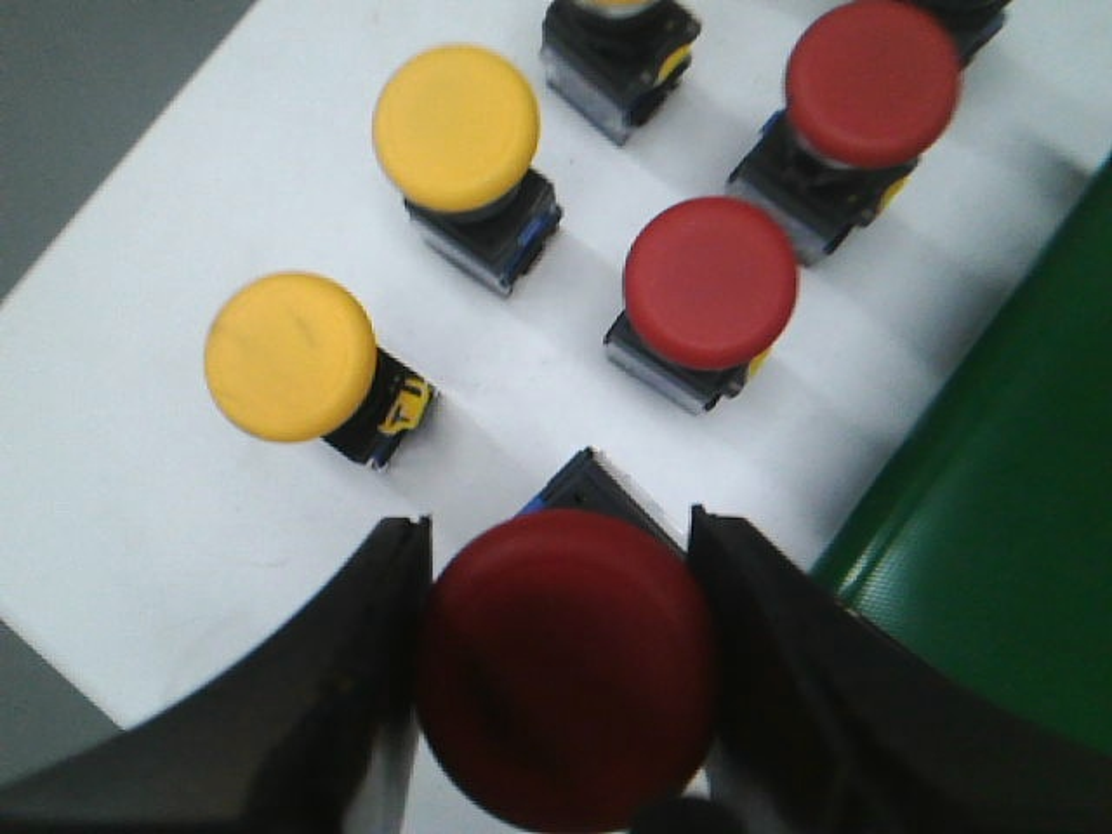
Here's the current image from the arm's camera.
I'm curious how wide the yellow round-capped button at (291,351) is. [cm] Roughly 3.7 cm.
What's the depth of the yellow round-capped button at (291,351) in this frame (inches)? Roughly 7.4 in.
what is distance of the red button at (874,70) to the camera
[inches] Roughly 7.5 in.
